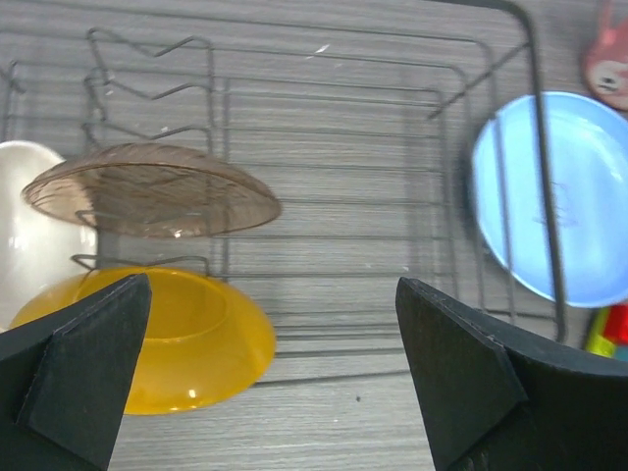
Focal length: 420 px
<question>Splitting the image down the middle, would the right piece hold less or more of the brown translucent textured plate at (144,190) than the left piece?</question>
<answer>less</answer>
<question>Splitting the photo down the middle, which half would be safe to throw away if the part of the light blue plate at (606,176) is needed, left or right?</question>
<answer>left</answer>
